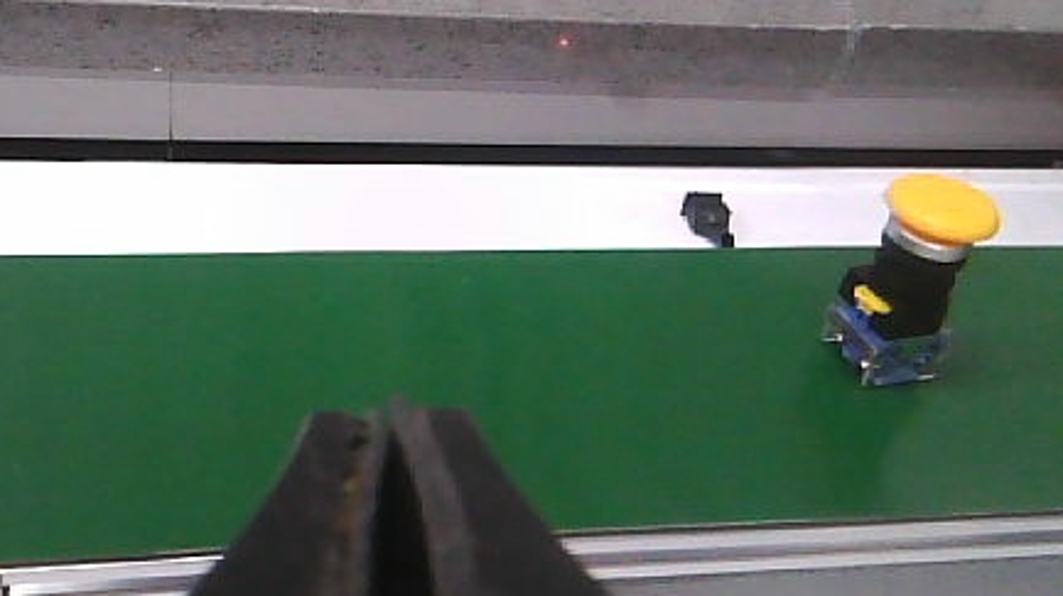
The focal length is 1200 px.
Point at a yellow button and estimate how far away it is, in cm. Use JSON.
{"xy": [948, 212], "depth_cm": 41.3}
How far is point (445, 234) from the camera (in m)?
0.623
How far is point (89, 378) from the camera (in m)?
0.415
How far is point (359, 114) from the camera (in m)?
0.666
